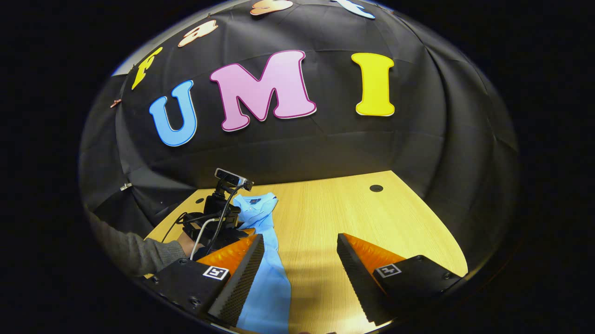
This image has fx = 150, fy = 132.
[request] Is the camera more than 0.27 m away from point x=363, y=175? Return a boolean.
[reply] true
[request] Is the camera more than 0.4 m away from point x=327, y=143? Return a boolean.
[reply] true
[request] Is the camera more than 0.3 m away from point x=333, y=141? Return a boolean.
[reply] true
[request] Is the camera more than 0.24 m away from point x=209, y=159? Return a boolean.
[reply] true
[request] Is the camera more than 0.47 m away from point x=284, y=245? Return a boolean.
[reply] false
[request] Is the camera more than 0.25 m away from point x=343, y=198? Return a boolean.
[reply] true
